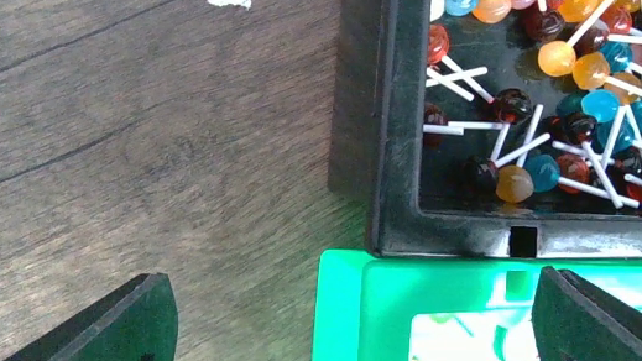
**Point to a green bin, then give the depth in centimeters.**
<360, 344>, 9.7 cm

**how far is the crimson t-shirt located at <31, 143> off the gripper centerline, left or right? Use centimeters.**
I don't see the crimson t-shirt anywhere in the frame.

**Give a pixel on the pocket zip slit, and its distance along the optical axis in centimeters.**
No pocket zip slit in view, so I can't say.

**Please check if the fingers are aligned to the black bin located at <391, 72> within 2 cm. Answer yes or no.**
no

